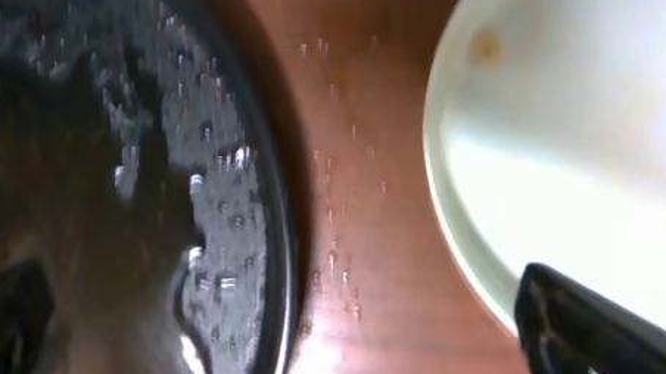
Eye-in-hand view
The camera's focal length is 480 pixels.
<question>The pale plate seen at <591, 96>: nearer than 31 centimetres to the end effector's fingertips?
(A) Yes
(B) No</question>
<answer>A</answer>
